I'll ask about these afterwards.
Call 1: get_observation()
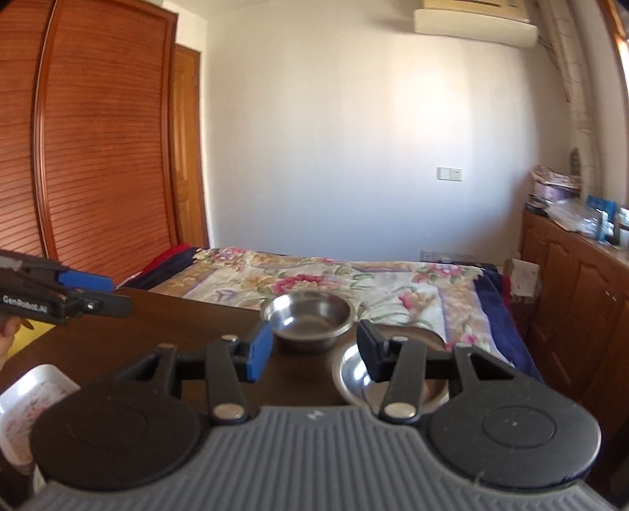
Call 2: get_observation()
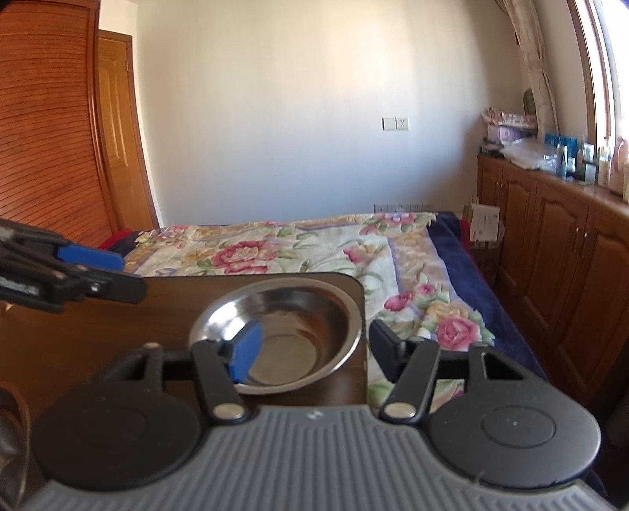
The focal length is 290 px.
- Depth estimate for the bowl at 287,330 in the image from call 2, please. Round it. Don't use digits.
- twenty-four centimetres
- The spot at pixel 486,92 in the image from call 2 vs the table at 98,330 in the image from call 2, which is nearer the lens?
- the table at 98,330 in the image from call 2
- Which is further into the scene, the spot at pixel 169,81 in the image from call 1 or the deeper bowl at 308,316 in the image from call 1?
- the spot at pixel 169,81 in the image from call 1
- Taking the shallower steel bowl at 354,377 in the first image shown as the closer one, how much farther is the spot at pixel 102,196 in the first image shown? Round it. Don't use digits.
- sixty-one centimetres
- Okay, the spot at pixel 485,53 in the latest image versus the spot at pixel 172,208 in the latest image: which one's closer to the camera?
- the spot at pixel 485,53 in the latest image
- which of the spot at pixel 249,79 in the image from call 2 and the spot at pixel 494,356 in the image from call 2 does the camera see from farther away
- the spot at pixel 249,79 in the image from call 2
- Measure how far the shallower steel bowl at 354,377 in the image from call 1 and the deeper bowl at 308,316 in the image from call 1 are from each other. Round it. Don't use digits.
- fifteen centimetres
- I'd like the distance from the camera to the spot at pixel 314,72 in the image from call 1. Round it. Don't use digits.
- one hundred eighty-one centimetres
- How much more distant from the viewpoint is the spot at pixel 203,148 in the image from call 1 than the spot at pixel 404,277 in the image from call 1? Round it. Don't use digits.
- one hundred one centimetres
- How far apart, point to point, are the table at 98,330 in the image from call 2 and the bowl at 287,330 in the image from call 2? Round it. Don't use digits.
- twenty-four centimetres
